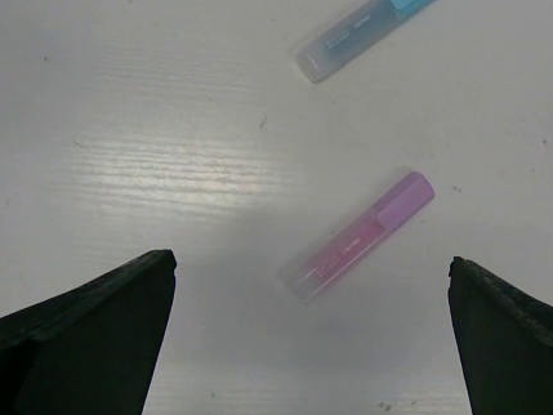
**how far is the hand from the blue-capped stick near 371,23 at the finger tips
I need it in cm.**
about 23.8 cm

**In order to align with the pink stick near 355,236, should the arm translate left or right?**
right

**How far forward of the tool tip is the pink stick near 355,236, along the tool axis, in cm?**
about 11.9 cm

